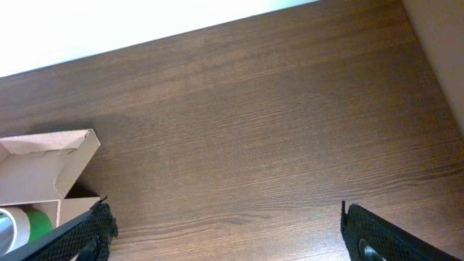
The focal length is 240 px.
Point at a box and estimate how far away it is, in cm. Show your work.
Location: (44, 159)
Opposite edges: (50, 133), (50, 217)
Span in pixels = 217 - 133 = 84 px
Actual span ≈ 16.8 cm
Depth = focal length · actual span / span in pixels = 240 · 16.8 / 84 = 48.0 cm
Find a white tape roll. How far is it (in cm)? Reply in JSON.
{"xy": [18, 238], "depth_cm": 38.8}
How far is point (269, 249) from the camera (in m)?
0.415
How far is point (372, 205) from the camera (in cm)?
41.7
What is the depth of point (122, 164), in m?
0.473
